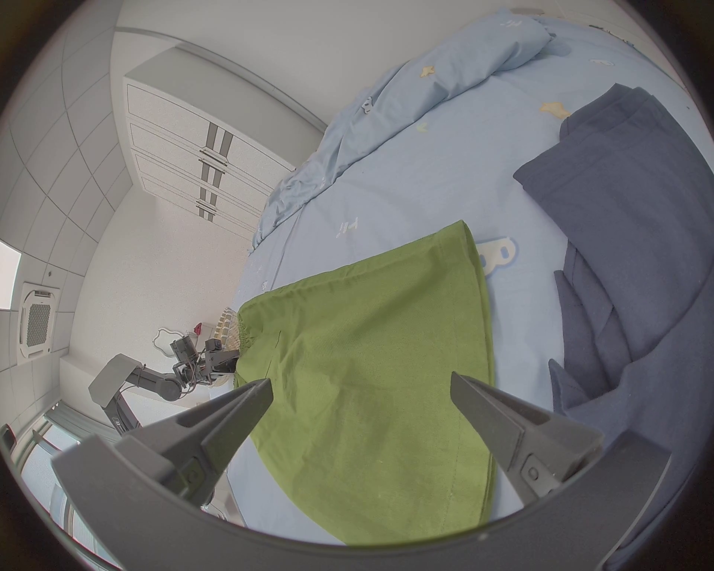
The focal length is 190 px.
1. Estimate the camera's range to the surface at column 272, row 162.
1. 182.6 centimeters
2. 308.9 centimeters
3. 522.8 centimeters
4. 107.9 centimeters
4
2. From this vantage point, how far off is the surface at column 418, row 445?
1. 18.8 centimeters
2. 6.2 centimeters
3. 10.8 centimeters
3
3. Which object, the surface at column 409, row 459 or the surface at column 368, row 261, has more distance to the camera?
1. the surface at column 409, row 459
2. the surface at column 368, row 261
2
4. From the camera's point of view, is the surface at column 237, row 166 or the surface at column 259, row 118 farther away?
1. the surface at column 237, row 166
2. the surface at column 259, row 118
1
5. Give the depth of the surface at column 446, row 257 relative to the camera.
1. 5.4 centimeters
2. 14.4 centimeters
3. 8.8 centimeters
2
